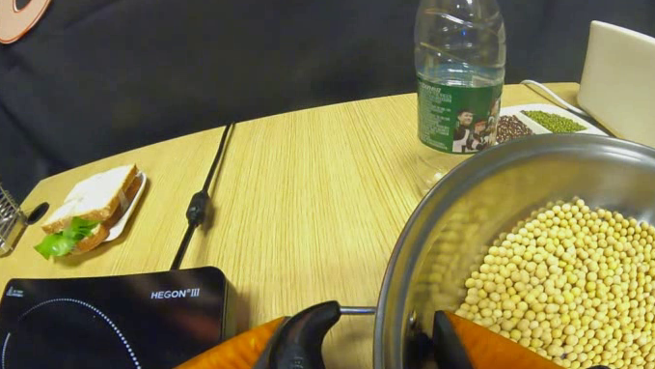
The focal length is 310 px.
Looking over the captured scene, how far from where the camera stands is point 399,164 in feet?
1.026

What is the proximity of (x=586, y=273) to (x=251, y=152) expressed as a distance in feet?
1.253

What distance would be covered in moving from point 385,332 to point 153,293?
5.37 inches

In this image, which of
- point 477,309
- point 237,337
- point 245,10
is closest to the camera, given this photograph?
point 237,337

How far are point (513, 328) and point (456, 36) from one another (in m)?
0.199

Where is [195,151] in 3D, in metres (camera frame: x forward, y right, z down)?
(0.427, -0.197, -0.055)

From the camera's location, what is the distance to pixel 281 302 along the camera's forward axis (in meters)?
0.197

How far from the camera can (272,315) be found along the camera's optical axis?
0.188 m

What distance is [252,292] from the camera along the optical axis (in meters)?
0.207

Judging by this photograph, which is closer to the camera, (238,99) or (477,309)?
(477,309)

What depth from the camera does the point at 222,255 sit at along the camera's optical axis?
24.2cm

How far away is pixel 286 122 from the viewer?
0.453 metres

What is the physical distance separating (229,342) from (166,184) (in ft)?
1.003

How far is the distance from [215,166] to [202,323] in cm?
25.7

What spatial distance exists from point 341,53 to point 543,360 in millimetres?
502

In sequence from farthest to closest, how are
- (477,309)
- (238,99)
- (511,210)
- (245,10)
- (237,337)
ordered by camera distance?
(238,99) > (245,10) > (511,210) > (477,309) > (237,337)

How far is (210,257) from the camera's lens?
0.241 m

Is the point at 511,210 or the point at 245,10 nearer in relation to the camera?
the point at 511,210

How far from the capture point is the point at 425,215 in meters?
0.145

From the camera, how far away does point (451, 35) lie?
0.158m

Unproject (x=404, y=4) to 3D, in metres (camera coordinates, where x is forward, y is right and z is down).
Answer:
(0.392, 0.113, -0.319)

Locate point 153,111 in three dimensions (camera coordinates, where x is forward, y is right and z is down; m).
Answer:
(0.505, -0.333, -0.155)

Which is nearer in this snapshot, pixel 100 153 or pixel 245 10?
pixel 245 10
